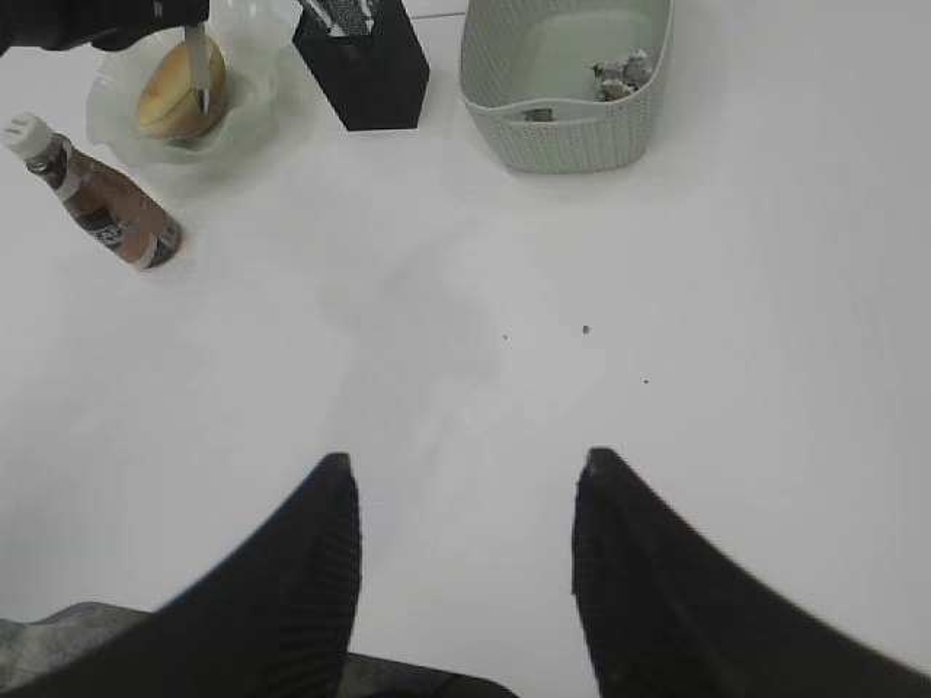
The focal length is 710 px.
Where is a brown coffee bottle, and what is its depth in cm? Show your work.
Pixel: (102, 197)
Edge pixels: (12, 119), (168, 259)
Apparent size = √((168 - 12)² + (259 - 119)²) = 210 px
Physical size ≈ 16.9 cm
Distance from the camera = focal length · physical size / apparent size = 710 · 16.9 / 210 = 57.1 cm
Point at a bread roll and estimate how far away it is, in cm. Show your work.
Pixel: (166, 109)
Edge pixels: (180, 44), (180, 137)
Apparent size = 137 - 44 = 93 px
Physical size ≈ 9.1 cm
Distance from the camera = focal length · physical size / apparent size = 710 · 9.1 / 93 = 69.5 cm
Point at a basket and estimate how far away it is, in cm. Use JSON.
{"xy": [531, 51], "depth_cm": 65.4}
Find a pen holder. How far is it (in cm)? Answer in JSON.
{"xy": [373, 73], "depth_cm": 59.9}
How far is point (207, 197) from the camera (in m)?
0.686
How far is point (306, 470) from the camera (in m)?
0.532
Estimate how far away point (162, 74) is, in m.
0.685
